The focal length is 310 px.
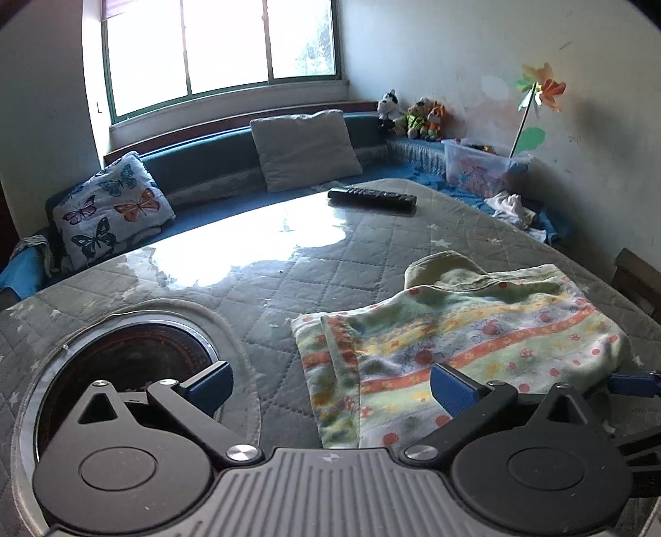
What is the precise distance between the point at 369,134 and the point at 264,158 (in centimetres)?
73.7

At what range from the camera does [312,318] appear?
0.280m

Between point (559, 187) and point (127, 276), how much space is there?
165.1 centimetres

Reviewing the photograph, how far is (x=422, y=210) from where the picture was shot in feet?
1.626

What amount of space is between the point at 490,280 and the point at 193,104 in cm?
244.3

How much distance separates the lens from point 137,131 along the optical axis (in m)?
1.734

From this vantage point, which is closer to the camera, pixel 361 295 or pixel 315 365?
pixel 315 365

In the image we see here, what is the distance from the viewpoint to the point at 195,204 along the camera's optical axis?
1570 mm

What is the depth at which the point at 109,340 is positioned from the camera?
0.283m

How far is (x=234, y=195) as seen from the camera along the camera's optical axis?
164.7 centimetres

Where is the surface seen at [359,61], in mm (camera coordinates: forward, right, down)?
(2063, 221, -1938)

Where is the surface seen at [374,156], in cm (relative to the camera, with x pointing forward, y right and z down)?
(189.2, 27.5, -89.2)

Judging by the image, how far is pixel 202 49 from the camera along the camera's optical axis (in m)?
1.740

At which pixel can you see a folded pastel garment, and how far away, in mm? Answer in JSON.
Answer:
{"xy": [467, 347], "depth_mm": 226}

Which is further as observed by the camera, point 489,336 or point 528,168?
point 528,168

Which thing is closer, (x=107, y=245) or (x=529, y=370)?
(x=529, y=370)

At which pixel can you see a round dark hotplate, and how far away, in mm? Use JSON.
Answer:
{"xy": [120, 371], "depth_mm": 248}

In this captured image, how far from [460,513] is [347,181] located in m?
1.739

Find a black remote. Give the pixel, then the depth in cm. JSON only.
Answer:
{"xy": [372, 198], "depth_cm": 52.3}

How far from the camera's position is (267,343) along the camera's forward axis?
10.72 inches

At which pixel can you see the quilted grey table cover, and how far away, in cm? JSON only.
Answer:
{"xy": [330, 272], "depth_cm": 35.8}

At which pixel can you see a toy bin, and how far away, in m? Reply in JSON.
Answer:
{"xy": [483, 174], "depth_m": 1.270}
